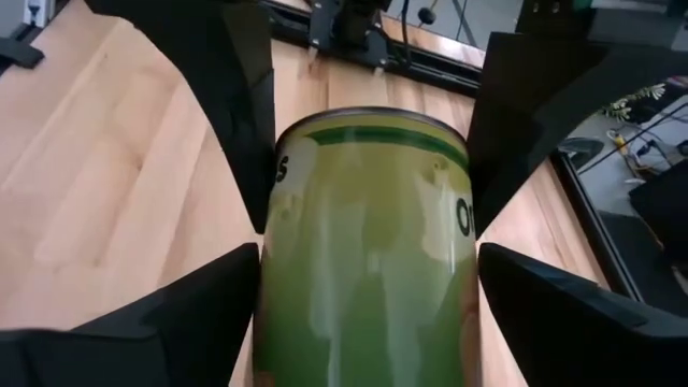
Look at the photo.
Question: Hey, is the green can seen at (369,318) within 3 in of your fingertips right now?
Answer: yes

